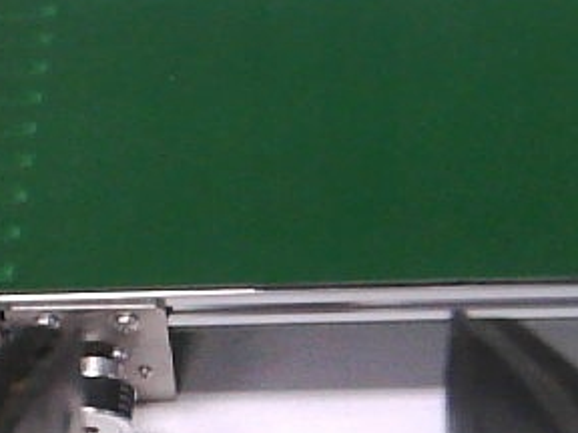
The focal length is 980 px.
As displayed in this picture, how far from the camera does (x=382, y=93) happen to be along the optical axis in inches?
13.70

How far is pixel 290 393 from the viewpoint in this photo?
358 millimetres

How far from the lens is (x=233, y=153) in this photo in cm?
33.2

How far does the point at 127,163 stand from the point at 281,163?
2.05 inches

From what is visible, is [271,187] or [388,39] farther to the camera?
[388,39]

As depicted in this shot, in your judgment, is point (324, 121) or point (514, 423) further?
point (324, 121)

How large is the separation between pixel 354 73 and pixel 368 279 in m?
0.087

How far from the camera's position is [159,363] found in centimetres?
33.0

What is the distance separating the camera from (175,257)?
0.308 m

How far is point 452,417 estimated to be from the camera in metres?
0.119

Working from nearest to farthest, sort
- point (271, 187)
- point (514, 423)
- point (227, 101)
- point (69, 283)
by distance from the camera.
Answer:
point (514, 423), point (69, 283), point (271, 187), point (227, 101)

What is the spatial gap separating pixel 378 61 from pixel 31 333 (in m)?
0.260

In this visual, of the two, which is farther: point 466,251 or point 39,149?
point 39,149

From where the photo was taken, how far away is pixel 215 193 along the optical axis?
323 mm

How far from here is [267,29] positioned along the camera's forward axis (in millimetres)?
366

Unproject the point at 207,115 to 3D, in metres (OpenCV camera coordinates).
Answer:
(-0.028, -0.035, 0.342)

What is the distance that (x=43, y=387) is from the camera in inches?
4.01

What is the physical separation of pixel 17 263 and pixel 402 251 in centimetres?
12.0

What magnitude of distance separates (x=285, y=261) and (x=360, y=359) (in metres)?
0.075

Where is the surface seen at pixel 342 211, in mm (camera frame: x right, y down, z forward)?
(17, -2, 319)

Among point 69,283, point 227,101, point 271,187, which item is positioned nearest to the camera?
point 69,283

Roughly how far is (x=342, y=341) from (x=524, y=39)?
131 mm

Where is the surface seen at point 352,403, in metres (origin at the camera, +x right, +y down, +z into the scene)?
(0.022, 0.066, 0.356)
